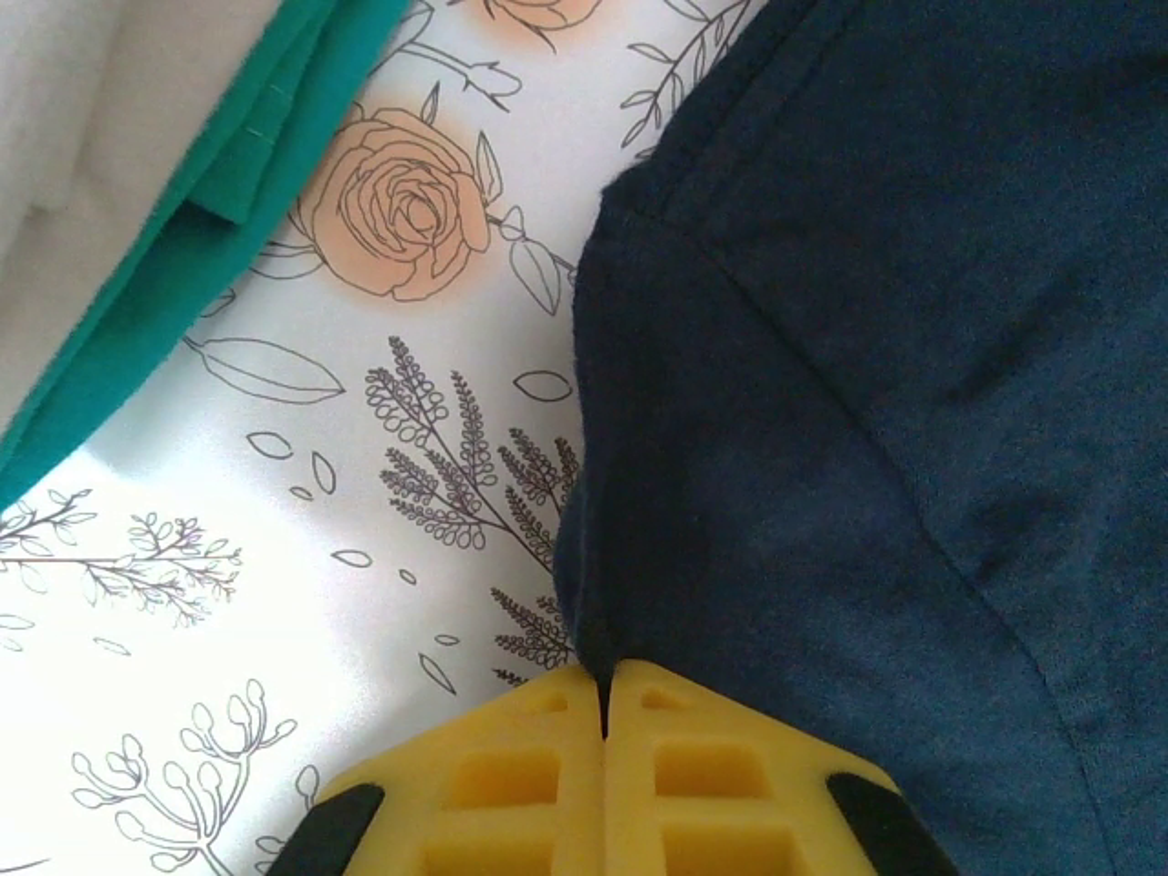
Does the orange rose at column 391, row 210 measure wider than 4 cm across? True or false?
False
